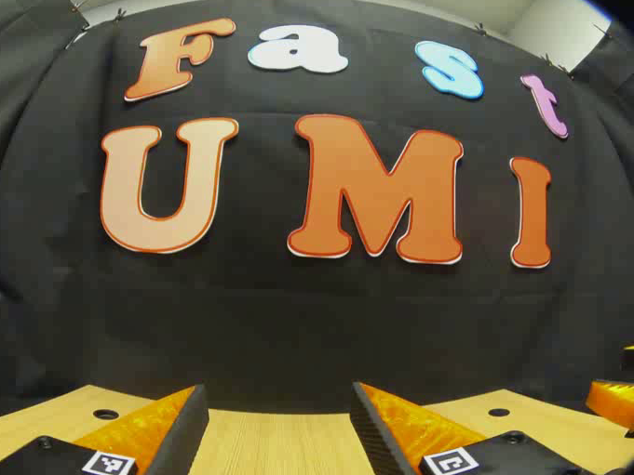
farther-by the surface at [76, 395] vs the worktop near [238, 466]: 3.4 in
est. distance the worktop near [238, 466] to the surface at [374, 153]: 27.5 in
depth reading for the surface at [410, 217]: 23.4 in
estimated depth of the surface at [194, 231]: 21.3 in
true distance the surface at [259, 197] to the surface at [500, 363]: 29.5 in
direct distance the surface at [76, 395]–the surface at [410, 217]: 33.5 in
the surface at [374, 153] camera distance: 23.7 in
